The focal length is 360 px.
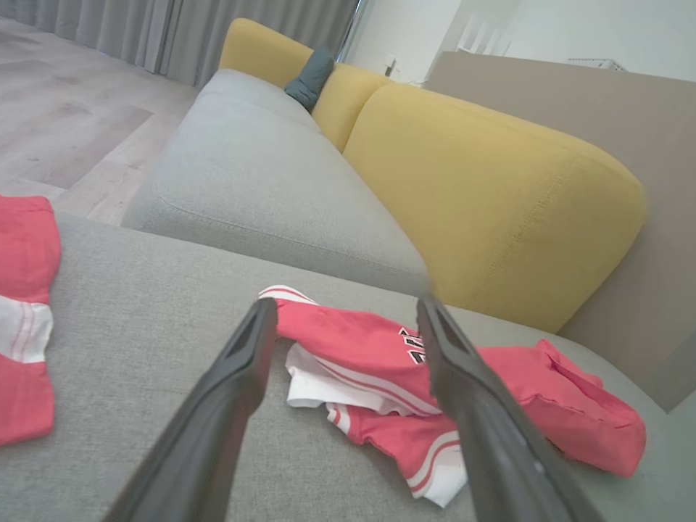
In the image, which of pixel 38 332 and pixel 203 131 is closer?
pixel 38 332

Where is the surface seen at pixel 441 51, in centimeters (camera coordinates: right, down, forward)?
(43.8, -98.5, 169.3)

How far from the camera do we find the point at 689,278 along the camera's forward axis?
2.092 feet

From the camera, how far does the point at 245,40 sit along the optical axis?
2.369 meters

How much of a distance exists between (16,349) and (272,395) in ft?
0.487

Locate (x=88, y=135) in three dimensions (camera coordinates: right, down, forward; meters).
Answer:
(-1.036, -0.500, 1.390)

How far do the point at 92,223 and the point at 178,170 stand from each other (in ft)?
0.885

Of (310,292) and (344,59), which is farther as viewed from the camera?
(344,59)

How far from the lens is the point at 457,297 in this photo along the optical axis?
0.719 m

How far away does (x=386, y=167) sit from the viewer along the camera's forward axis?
115.0 centimetres

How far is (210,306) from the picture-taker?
0.960 ft

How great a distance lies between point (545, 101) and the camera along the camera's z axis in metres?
1.058

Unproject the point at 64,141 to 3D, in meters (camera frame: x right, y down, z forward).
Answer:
(-1.029, -0.435, 1.260)

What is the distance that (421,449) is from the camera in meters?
0.221

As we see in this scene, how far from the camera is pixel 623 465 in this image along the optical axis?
0.291m

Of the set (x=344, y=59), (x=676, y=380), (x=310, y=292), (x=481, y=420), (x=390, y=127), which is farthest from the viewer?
(x=344, y=59)

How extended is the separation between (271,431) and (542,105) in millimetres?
1201

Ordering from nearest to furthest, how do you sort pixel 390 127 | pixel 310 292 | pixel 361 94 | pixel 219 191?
pixel 310 292, pixel 219 191, pixel 390 127, pixel 361 94

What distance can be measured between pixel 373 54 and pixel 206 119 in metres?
1.990

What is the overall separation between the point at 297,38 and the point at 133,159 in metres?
2.431

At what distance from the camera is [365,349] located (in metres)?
0.264

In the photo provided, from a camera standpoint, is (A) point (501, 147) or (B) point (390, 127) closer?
(A) point (501, 147)

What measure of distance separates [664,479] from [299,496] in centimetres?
41.4
